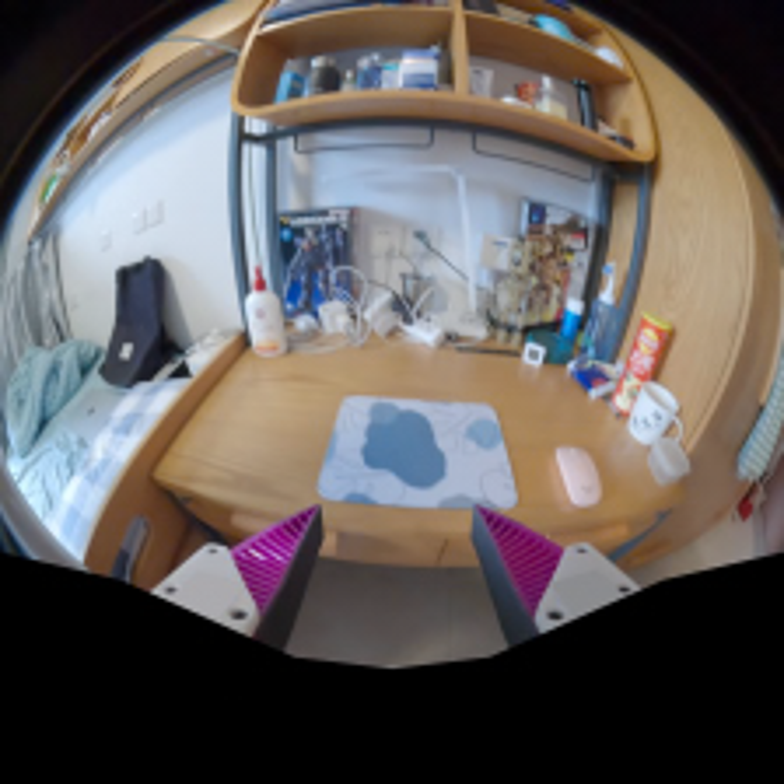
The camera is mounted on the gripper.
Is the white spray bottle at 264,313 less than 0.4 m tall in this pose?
Yes

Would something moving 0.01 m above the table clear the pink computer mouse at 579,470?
No

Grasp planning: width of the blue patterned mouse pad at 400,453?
Approximately 0.258 m

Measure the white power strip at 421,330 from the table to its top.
Approximately 0.046 m

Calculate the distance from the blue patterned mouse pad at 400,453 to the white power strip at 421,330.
Approximately 0.340 m

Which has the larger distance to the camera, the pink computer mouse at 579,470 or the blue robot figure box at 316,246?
The blue robot figure box

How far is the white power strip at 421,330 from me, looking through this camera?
Approximately 0.683 m

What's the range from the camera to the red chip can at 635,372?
Approximately 0.454 m

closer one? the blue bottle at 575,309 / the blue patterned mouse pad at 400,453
The blue patterned mouse pad

